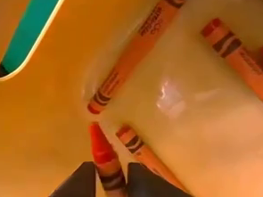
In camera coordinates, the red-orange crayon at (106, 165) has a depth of 9.8 cm.
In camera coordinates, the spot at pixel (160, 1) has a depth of 12.5 cm.
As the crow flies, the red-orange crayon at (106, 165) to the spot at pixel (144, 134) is 6.2 cm.
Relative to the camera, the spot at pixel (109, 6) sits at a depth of 11.5 cm.
